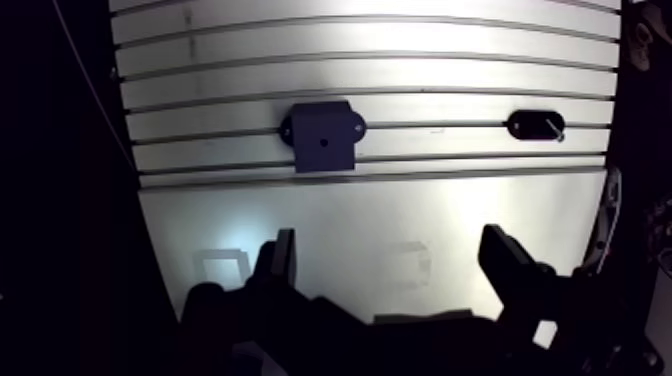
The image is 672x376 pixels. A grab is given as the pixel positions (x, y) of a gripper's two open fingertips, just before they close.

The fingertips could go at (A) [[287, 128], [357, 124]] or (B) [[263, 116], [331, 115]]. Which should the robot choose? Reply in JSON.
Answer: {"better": "A", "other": "finger_hits_object"}

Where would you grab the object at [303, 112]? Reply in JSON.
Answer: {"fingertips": [[287, 137], [357, 133]]}

